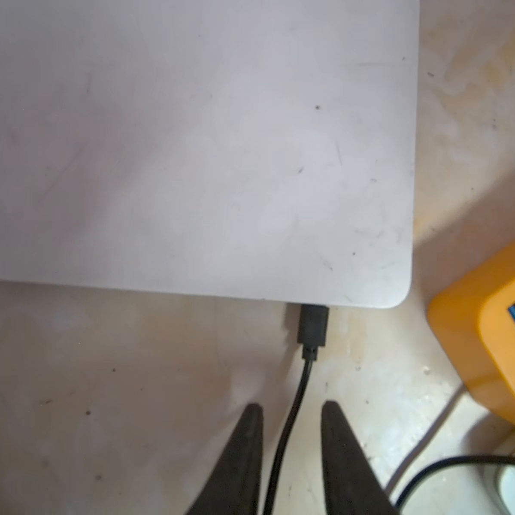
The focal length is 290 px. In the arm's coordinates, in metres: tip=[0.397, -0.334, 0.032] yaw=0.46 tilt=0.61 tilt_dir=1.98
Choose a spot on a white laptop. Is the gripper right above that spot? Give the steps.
White laptop: pixel (140, 133)
Spot straight below the gripper: (287, 398)
Gap right in the image ~ -0.055 m
Gap up in the image ~ 0.094 m
Image right, in the arm's axes = (cos(yaw), sin(yaw)) = (cos(0.46), sin(0.46)) = (0.896, 0.444)
Image up, in the arm's axes = (-sin(yaw), cos(yaw)) = (-0.444, 0.896)
Move = gap right * image right + gap up * image up = -0.055 * (0.896, 0.444) + 0.094 * (-0.444, 0.896) = (-0.091, 0.060) m
Target = tip + move = (0.397, -0.334) + (-0.091, 0.060) = (0.306, -0.274) m
Distance to move = sqrt((-0.091)**2 + 0.060**2) = 0.109 m
Lined up (within 0.02 m)? 0.109 >= 0.02, so no
